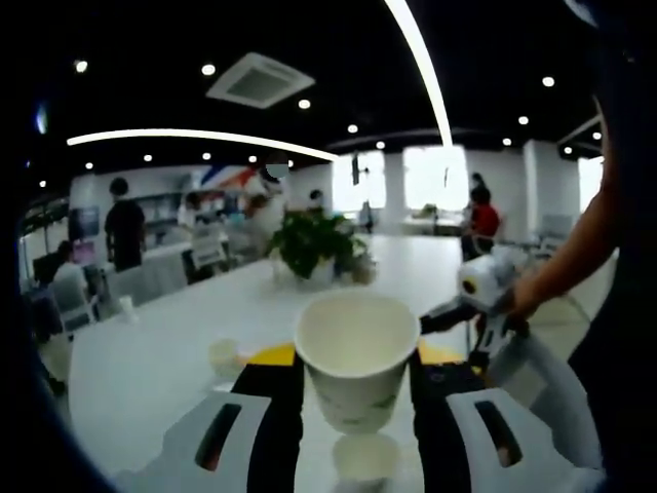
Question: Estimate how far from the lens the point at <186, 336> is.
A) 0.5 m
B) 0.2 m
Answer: A

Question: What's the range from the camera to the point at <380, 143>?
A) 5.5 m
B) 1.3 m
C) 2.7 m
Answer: A

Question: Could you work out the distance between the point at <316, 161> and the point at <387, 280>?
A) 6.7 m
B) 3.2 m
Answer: A

